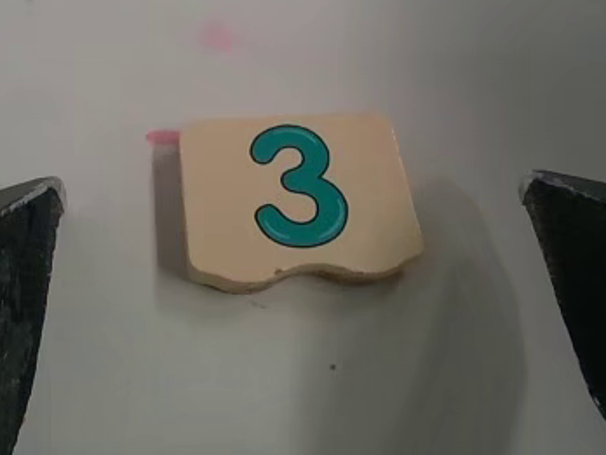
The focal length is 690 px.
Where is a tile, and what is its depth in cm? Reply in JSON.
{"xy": [291, 196], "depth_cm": 10.6}
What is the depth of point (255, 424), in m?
0.09
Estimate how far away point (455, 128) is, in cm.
11.9
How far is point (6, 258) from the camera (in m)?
0.08
